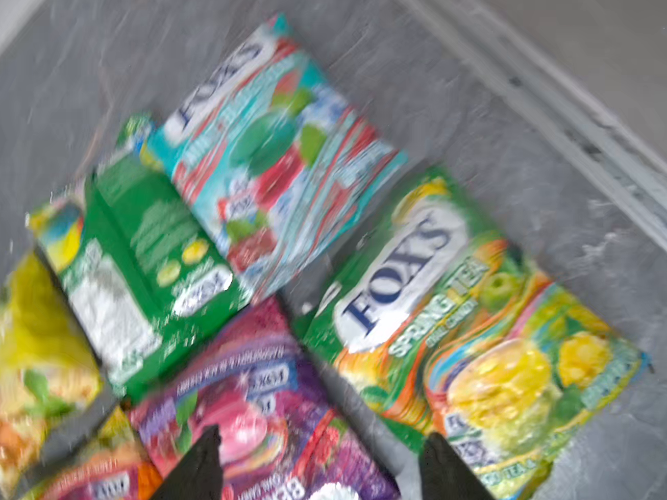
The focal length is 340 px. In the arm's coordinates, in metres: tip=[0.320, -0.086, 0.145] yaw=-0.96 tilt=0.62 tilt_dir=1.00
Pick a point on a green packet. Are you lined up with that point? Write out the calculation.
Green packet: at (154, 292)
Going straight down, the gripper lands at: (369, 360)
Error right in the image ≈ -0.150 m
Error up in the image ≈ 0.038 m
Image right, in the arm's axes = (cos(yaw), sin(yaw)) = (cos(-0.96), sin(-0.96)) = (0.574, -0.819)
Image up, in the arm's axes = (-sin(yaw), cos(yaw)) = (0.819, 0.574)
Move = error right × image right + error up × image up = -0.150 × (0.574, -0.819) + 0.038 × (0.819, 0.574) = (-0.055, 0.145) m
New position = tip + move = (0.320, -0.086) + (-0.055, 0.145) = (0.265, 0.059) m
Length of the move = √((-0.055)² + 0.145²) = 0.155 m
Lined up (within 0.02 m)? 0.155 ≥ 0.02, so no
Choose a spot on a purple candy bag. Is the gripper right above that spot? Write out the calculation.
Purple candy bag: at (307, 487)
Going straight down, the gripper lands at: (369, 360)
Error right in the image ≈ -0.037 m
Error up in the image ≈ -0.070 m
Image right, in the arm's axes = (cos(yaw), sin(yaw)) = (cos(-0.96), sin(-0.96)) = (0.574, -0.819)
Image up, in the arm's axes = (-sin(yaw), cos(yaw)) = (0.819, 0.574)
Move = error right × image right + error up × image up = -0.037 × (0.574, -0.819) + (-0.070) × (0.819, 0.574) = (-0.079, -0.010) m
New position = tip + move = (0.320, -0.086) + (-0.079, -0.010) = (0.241, -0.096) m
Length of the move = √((-0.079)² + (-0.010)²) = 0.080 m
Lined up (within 0.02 m)? 0.080 ≥ 0.02, so no
